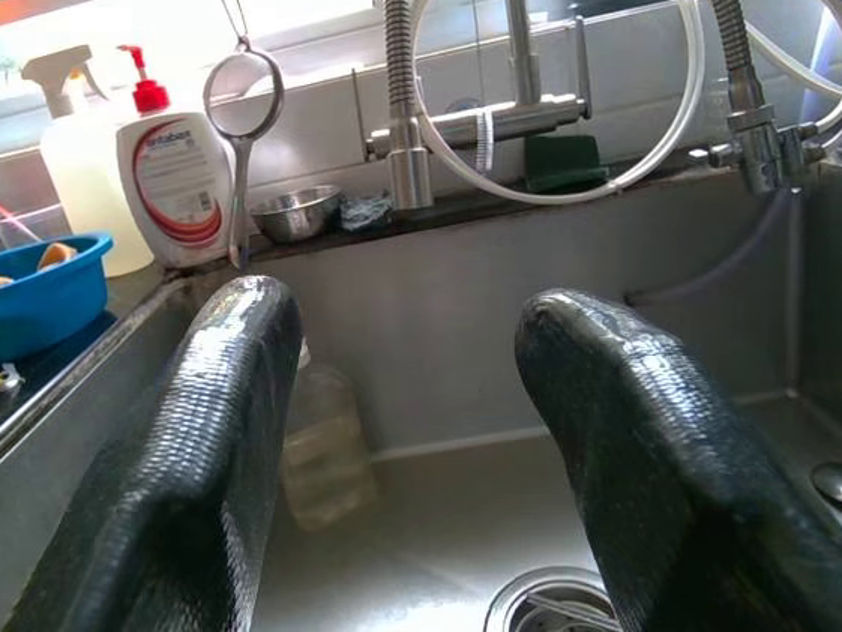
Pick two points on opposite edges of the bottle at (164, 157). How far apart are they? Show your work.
Actual span ≈ 9.1 cm
Opposite edges: (119, 157), (228, 157)
Apparent span = 228 - 119 = 109 px
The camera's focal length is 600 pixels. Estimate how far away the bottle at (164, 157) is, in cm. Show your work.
Distance = focal length × actual span / apparent span = 600 × 9.1 / 109 = 50.1 cm
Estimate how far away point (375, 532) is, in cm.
50.5
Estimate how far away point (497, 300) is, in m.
0.53
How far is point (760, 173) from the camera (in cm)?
36.0
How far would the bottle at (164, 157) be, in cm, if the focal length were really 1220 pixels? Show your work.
Distance = focal length × actual span / apparent span = 1220 × 9.1 / 109 = 101.9 cm
